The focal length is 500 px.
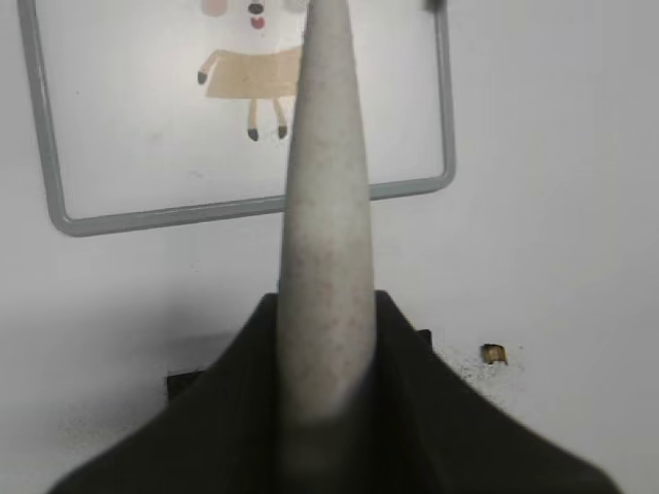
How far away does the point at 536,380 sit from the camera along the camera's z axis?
345 millimetres

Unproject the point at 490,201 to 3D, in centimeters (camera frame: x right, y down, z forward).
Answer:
(10.0, -1.7, 31.7)

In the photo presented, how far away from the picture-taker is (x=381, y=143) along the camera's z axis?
29.0cm

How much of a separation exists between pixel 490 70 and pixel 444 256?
0.116 m

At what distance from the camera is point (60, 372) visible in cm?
27.1

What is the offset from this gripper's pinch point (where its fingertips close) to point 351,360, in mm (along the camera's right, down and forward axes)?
(5, -3, -34)

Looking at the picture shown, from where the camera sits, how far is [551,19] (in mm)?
310

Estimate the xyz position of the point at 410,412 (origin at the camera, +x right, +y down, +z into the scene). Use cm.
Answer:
(1.1, 2.6, 7.2)

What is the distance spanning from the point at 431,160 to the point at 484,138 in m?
0.039

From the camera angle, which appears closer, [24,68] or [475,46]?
[24,68]

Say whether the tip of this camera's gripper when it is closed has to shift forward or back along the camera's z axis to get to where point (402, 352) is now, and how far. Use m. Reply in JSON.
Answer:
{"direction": "back", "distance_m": 0.032}

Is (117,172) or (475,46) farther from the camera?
(475,46)

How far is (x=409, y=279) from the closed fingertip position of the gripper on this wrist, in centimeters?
19.7

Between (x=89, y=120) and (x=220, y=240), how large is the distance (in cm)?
8.9

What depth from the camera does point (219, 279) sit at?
0.934 feet

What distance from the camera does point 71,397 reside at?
0.275 metres

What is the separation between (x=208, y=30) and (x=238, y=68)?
2.3cm

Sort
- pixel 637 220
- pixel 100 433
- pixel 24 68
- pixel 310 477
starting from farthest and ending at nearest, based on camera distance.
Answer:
1. pixel 637 220
2. pixel 100 433
3. pixel 24 68
4. pixel 310 477

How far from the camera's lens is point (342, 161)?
9.6 cm

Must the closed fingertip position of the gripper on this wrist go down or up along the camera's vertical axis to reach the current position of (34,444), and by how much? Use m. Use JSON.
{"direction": "down", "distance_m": 0.091}

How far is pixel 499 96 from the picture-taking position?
309 mm

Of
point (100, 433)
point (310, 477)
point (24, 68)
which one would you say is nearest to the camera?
point (310, 477)

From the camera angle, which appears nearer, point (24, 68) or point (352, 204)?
point (352, 204)

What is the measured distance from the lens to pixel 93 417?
278mm

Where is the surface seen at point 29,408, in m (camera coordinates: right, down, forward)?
(-0.160, 0.096, 0.270)
